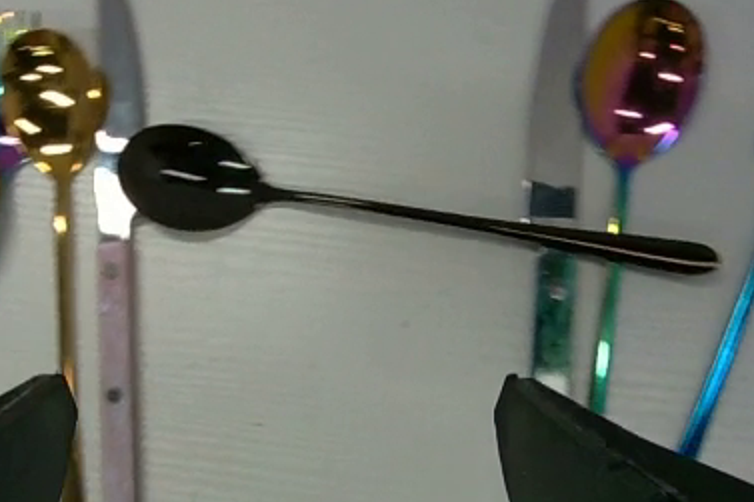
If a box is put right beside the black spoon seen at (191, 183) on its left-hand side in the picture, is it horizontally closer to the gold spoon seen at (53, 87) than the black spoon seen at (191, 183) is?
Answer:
yes
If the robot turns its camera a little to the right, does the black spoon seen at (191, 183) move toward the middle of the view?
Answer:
no
